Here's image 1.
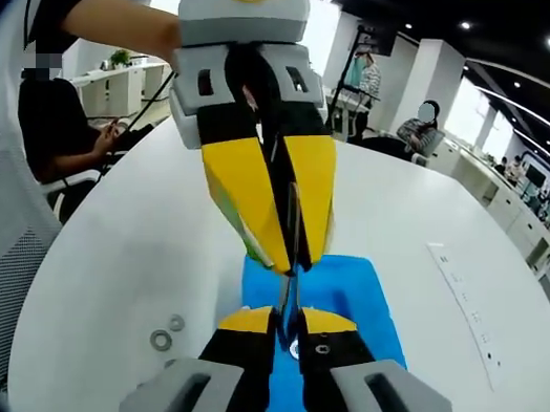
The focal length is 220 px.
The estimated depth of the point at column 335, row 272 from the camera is 204 mm.
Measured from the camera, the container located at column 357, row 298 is 196 mm away.
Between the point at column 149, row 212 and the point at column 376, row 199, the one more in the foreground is the point at column 149, row 212.
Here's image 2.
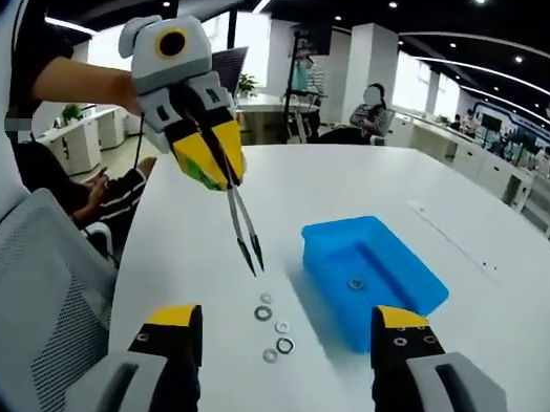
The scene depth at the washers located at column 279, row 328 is 205 mm.
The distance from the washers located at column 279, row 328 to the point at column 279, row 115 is 2619 mm.
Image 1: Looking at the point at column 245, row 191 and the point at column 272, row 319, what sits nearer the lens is the point at column 245, row 191.
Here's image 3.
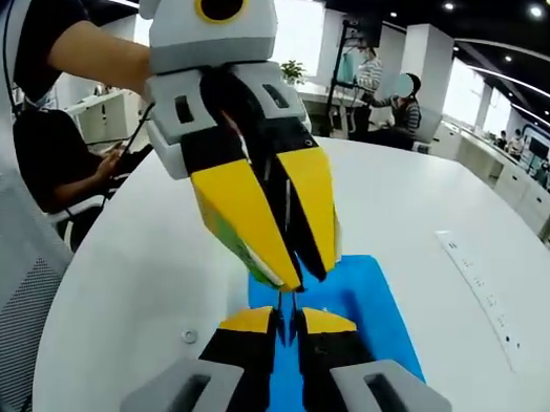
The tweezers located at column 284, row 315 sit 98 mm from the camera.
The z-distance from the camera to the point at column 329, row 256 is 69 mm.
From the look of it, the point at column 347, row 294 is 213 mm from the camera.
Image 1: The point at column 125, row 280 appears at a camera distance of 177 mm.
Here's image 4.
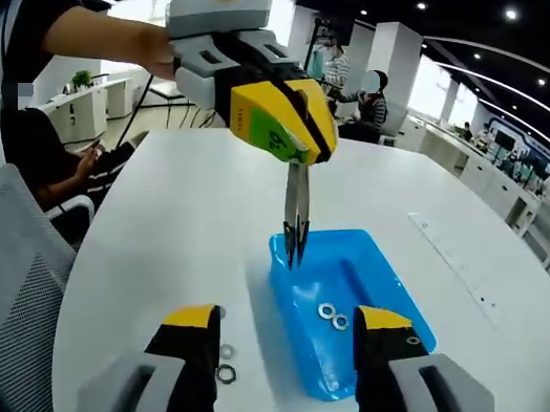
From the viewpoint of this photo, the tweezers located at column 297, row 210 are 120 mm away.
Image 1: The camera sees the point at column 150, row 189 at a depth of 296 mm.
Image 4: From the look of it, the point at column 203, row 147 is 508 mm from the camera.
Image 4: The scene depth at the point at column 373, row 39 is 3368 mm.
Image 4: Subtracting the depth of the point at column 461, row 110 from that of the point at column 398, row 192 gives -3472 mm.
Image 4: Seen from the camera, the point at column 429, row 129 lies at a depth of 2325 mm.
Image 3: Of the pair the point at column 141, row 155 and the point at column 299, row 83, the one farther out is the point at column 299, row 83.
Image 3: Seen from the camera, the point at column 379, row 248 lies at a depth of 282 mm.
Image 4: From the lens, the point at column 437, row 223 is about 394 mm away.
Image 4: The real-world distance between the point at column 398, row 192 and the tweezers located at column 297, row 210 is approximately 463 mm.
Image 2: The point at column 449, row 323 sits 189 mm from the camera.
